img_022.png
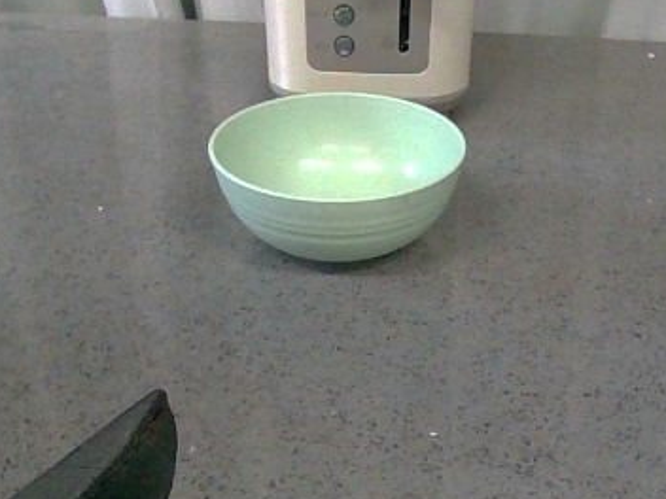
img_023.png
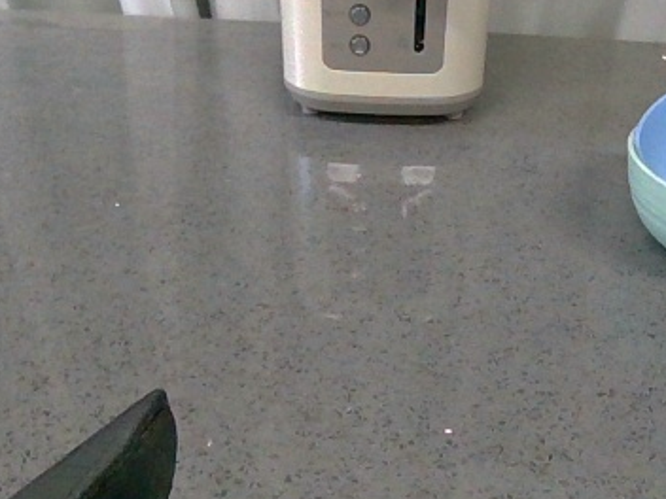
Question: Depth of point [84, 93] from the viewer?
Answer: 627 mm

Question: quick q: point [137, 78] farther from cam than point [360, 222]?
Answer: Yes

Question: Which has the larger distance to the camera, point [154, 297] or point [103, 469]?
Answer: Point [154, 297]

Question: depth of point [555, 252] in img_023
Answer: 416 mm

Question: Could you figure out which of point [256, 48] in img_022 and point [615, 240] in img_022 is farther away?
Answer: Point [256, 48] in img_022

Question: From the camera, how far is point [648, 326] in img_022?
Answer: 357 mm

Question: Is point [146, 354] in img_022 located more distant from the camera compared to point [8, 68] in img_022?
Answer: No

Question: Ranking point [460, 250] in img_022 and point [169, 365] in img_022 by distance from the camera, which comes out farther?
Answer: Point [460, 250] in img_022

